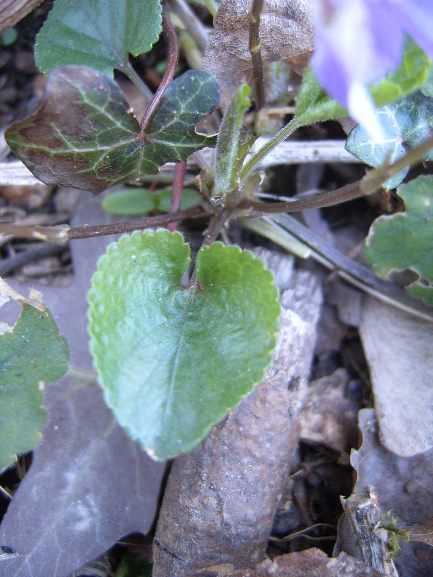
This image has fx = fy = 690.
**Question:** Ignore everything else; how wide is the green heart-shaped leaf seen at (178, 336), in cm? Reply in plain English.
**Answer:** The width of the green heart-shaped leaf seen at (178, 336) is 3.8cm.

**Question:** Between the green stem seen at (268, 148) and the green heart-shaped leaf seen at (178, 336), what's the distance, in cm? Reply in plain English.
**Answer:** The direct distance between the green stem seen at (268, 148) and the green heart-shaped leaf seen at (178, 336) works out to 3.9cm.

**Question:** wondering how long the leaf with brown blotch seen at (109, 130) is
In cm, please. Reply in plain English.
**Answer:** At its longest, the leaf with brown blotch seen at (109, 130) measures roughly 3.8cm.

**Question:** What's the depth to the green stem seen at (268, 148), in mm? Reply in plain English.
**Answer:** Seen from the camera, the green stem seen at (268, 148) lies at a depth of 130mm.

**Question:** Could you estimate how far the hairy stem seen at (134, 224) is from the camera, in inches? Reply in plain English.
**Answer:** From the lens, the hairy stem seen at (134, 224) is about 5.3in away.

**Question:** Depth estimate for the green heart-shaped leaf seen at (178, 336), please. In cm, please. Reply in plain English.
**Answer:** The camera is separated from the green heart-shaped leaf seen at (178, 336) by 12.2cm.

